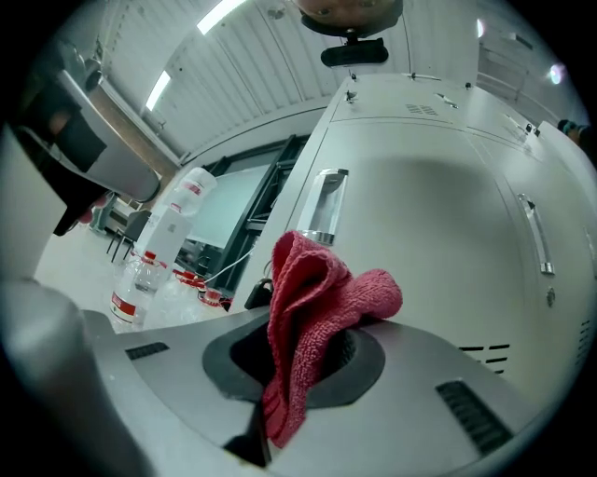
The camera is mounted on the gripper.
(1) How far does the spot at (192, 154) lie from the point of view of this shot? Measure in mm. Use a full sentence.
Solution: The range from the camera to the spot at (192, 154) is 3073 millimeters.
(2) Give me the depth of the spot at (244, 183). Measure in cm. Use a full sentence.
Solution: The spot at (244, 183) sits 185.0 centimeters from the camera.
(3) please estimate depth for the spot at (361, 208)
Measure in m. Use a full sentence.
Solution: The spot at (361, 208) sits 0.132 meters from the camera.
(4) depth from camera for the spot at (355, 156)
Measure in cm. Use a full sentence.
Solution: The spot at (355, 156) appears at a camera distance of 17.1 centimeters.
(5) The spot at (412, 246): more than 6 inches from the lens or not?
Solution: no
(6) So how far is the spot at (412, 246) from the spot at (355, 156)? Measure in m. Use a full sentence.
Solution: The distance from the spot at (412, 246) to the spot at (355, 156) is 0.139 meters.
